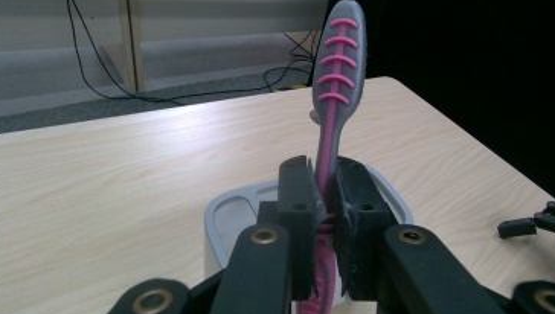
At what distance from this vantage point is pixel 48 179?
1.147 feet

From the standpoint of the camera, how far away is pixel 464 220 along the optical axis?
16.56 inches

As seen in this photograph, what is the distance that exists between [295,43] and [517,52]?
1.393 m

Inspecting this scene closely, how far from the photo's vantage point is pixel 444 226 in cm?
40.5

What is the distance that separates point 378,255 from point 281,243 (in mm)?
24

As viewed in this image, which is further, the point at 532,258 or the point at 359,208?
the point at 532,258

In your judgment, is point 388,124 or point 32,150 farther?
point 388,124

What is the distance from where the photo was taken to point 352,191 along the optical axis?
8.5cm

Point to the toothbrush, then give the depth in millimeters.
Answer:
[328, 133], 95 millimeters

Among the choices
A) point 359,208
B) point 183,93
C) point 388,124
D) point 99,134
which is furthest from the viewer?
point 183,93

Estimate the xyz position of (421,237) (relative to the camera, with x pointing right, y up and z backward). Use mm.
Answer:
(31, -17, -69)

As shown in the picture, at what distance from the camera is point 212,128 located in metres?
0.460

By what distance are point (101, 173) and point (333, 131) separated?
0.345 meters

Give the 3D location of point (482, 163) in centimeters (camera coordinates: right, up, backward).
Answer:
(33.4, -1.1, -52.6)

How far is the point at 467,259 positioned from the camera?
373 mm

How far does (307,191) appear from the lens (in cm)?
8.6

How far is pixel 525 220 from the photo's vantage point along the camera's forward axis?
0.388m
